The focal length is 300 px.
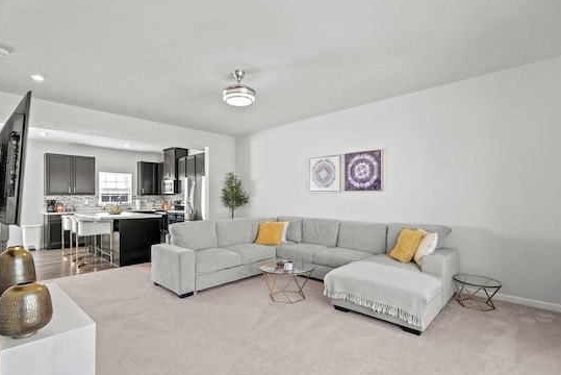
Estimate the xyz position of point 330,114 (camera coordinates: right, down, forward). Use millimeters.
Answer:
(820, -1205, 5051)

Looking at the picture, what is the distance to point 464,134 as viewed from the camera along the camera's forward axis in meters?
3.66

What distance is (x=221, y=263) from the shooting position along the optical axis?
389 centimetres

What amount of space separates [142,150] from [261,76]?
20.4 feet

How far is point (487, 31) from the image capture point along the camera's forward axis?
262cm

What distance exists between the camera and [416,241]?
11.5 ft

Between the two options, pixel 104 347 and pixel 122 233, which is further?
pixel 122 233

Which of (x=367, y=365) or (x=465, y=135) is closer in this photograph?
(x=367, y=365)

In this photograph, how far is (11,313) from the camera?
4.88ft

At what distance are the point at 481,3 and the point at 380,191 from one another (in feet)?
8.45

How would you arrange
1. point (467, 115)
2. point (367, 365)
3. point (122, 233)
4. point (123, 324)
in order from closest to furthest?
point (367, 365)
point (123, 324)
point (467, 115)
point (122, 233)

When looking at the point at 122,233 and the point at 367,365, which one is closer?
the point at 367,365

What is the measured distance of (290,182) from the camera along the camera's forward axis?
560 centimetres

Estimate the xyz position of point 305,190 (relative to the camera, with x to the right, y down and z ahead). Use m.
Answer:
(0.44, 0.05, 5.36)

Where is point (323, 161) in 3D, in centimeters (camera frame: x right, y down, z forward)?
(71, -42, 508)

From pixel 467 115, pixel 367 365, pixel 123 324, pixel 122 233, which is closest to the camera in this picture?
pixel 367 365

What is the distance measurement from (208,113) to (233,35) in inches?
94.4

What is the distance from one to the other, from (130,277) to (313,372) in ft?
11.0

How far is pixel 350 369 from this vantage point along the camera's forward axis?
6.82 feet

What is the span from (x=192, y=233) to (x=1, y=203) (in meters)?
2.47

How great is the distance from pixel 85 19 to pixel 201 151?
4.49 m

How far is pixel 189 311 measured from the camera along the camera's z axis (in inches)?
122

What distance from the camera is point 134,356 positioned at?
2.23m
